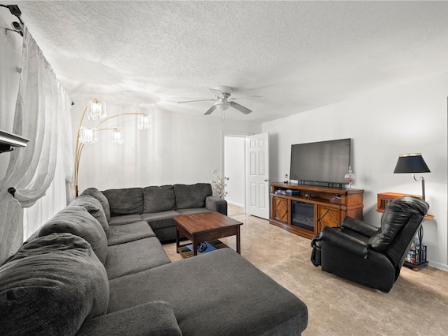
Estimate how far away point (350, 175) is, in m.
3.574
